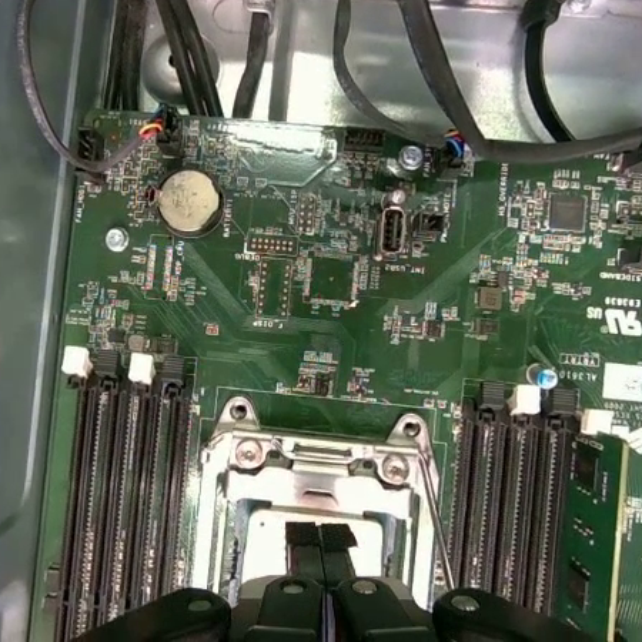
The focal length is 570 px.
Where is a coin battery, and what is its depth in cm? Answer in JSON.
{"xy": [189, 200], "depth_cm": 18.1}
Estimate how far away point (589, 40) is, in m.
0.196
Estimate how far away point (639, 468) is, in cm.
17.8
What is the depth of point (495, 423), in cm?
17.4
